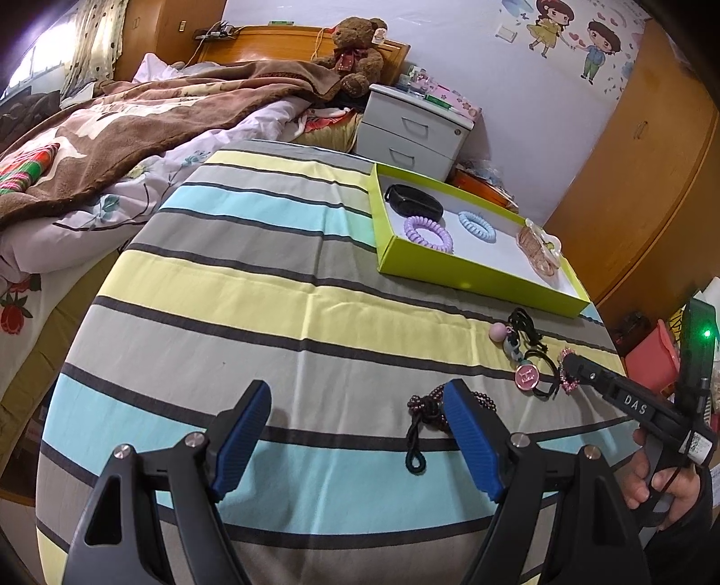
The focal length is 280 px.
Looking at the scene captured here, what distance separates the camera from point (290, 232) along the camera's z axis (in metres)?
0.211

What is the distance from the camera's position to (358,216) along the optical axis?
25.3cm

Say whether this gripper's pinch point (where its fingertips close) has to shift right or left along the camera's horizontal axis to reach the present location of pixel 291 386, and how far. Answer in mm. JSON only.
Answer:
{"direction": "left", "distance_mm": 33}

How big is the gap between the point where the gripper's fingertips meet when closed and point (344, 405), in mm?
19

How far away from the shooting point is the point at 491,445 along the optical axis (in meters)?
0.069

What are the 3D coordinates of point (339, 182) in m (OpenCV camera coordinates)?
(-0.019, -0.143, 0.289)

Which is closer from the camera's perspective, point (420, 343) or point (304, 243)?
point (420, 343)

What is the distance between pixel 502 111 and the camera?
0.966 meters

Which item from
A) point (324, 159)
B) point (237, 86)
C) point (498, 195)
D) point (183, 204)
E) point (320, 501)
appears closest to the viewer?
point (320, 501)

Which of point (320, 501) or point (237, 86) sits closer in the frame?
point (320, 501)

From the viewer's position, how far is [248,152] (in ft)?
0.957

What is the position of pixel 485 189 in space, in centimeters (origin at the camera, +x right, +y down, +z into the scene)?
(60.0, -56.0, 109.9)

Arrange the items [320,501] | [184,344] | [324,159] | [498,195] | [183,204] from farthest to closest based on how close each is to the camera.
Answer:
1. [498,195]
2. [324,159]
3. [183,204]
4. [184,344]
5. [320,501]

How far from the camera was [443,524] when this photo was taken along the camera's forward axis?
108 mm

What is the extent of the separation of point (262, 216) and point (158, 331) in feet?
0.424

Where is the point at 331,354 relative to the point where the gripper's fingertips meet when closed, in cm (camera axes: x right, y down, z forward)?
(-1.4, -0.9, 2.5)

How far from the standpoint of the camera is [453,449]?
0.453 ft

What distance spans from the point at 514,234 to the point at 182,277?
16.03 inches

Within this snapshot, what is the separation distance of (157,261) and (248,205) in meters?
0.097

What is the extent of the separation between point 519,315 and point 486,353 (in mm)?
60

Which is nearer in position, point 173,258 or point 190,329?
point 190,329

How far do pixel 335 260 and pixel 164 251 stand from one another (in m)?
0.130

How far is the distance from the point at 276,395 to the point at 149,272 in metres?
0.123

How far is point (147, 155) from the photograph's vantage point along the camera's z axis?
1.067ft

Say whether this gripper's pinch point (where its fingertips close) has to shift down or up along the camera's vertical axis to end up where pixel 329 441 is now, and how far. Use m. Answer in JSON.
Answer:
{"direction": "down", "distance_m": 0.030}

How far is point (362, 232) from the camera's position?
237 millimetres

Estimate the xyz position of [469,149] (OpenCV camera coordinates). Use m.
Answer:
(0.585, -0.826, 1.168)
